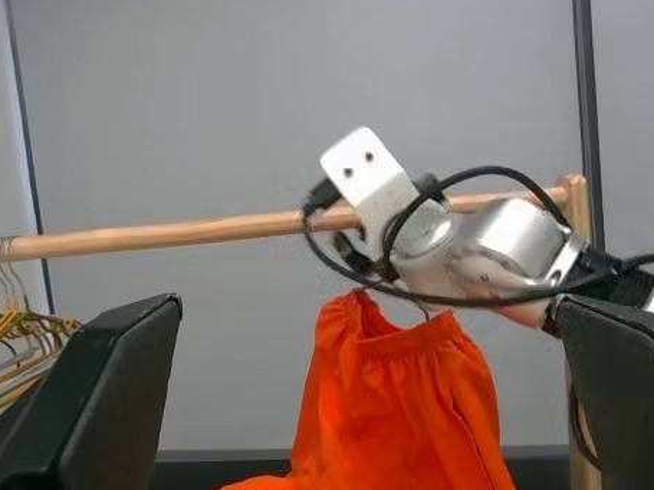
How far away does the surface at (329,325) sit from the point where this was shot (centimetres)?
53.3 centimetres
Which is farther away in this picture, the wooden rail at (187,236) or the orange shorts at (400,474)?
the wooden rail
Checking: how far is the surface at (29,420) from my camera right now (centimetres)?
6.4 centimetres
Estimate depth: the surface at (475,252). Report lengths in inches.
13.8 inches
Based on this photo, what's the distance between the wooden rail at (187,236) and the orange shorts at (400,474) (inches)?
13.7 inches
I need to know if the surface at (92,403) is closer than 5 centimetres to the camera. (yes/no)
no
